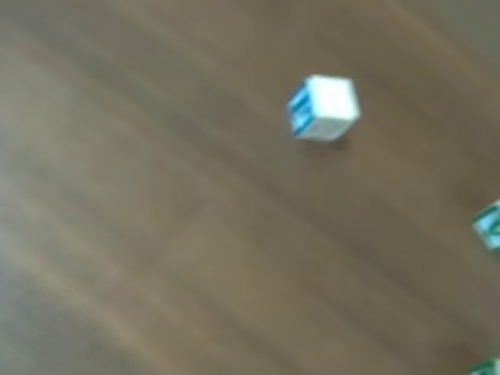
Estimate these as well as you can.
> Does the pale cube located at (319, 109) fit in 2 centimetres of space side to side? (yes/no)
no
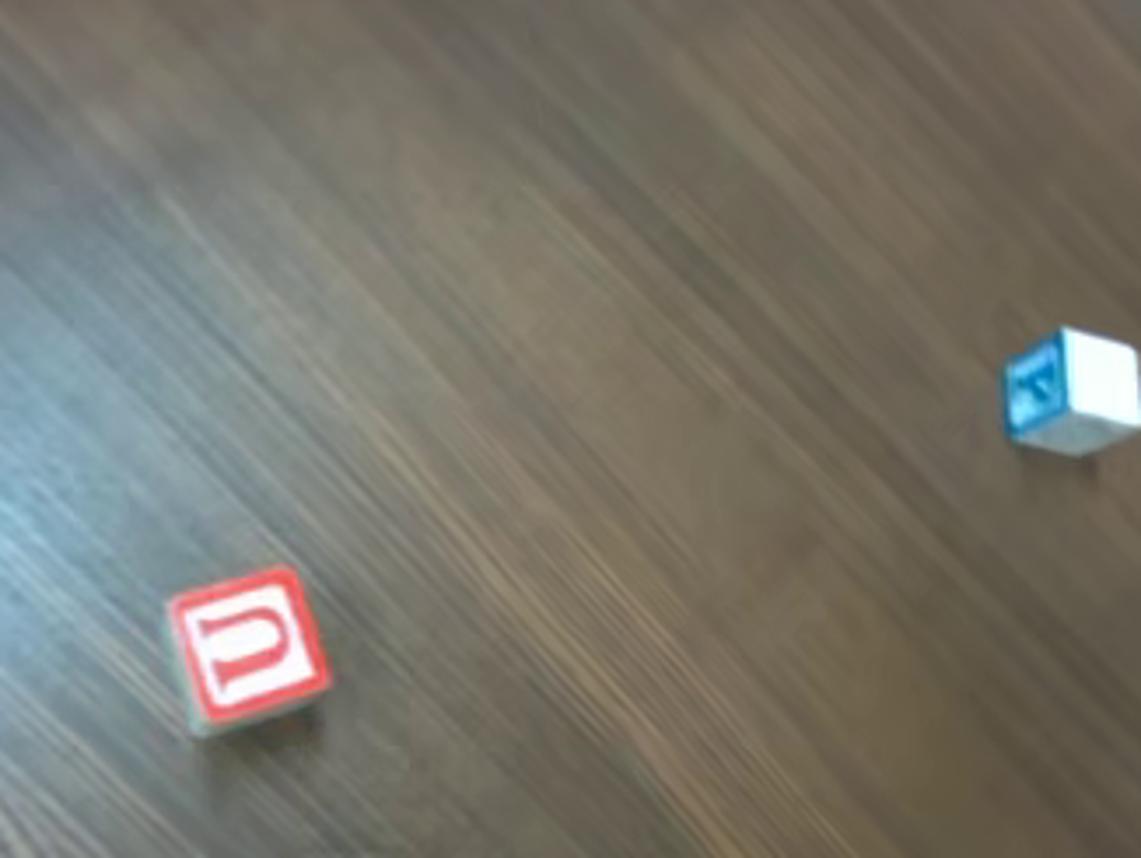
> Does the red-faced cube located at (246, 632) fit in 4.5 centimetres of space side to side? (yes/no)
yes
